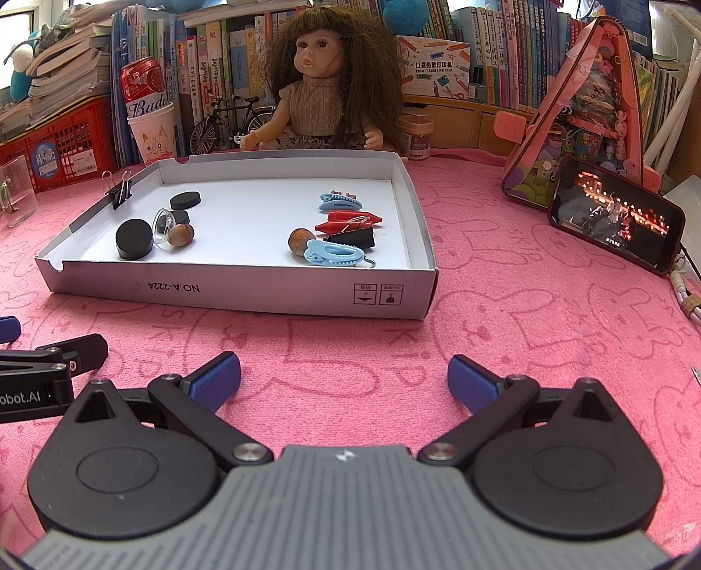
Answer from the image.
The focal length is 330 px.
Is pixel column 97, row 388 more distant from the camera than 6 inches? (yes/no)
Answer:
No
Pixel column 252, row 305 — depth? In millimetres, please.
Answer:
184 millimetres
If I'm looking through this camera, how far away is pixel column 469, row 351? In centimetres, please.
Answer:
17.0 centimetres
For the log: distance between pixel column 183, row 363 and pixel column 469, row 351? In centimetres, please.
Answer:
15.6 centimetres
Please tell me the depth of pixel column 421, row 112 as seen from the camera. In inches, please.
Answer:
16.3 inches
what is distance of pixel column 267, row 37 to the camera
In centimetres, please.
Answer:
40.1 centimetres
